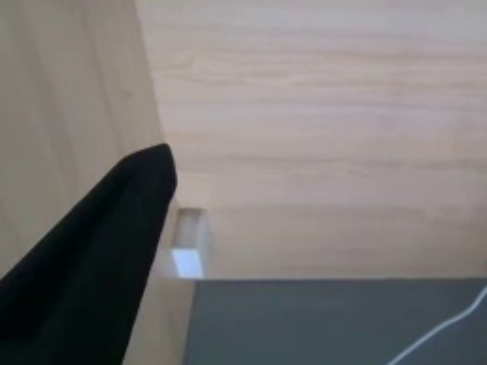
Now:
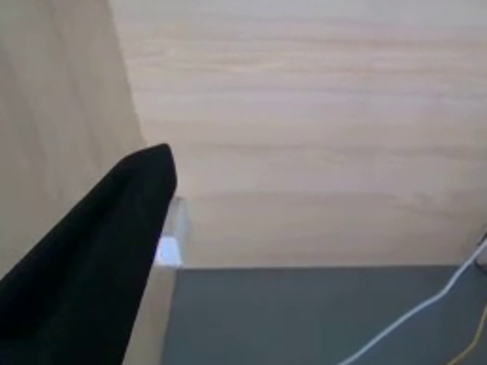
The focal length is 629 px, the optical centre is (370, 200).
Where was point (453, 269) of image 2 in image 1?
[481, 284]
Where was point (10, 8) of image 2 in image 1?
[49, 26]
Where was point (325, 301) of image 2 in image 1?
[346, 315]
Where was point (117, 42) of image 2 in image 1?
[146, 55]
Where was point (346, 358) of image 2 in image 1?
out of view
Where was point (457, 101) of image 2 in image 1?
[486, 115]
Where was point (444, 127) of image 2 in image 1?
[472, 141]
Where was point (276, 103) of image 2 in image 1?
[303, 116]
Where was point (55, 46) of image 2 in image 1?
[90, 63]
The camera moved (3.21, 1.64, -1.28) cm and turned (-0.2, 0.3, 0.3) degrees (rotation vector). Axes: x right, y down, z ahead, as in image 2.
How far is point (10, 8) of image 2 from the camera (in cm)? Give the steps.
In image 1: (49, 26)
Lens distortion: small
With the camera's turn undone = (49, 26) rotated by (0.2, -0.3, -0.3) degrees = (44, 25)
Disparity in x = 44 - 10 = 34 px
Pixels from centre = 44 - 370 = -326 px
Depth = (focal length * move right - pixels from centre * move ahead) / disparity = (629 * 3.21 - (-326) * (-1.28)) / 34 = (2019.09 - 417.28) / 34 = 1601.81 / 34 = 47.1 cm
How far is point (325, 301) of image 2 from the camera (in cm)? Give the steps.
In image 1: (346, 315)
Lens distortion: small
With the camera's turn undone = (346, 315) rotated by (0.2, -0.3, -0.3) degrees = (343, 313)
Disparity in x = 343 - 325 = 18 px
Pixels from centre = 343 - 370 = -27 px
Depth = (focal length * move right - pixels from centre * move ahead) / disparity = (629 * 3.21 - (-27) * (-1.28)) / 18 = (2019.09 - 34.56) / 18 = 1984.53 / 18 = 110.3 cm
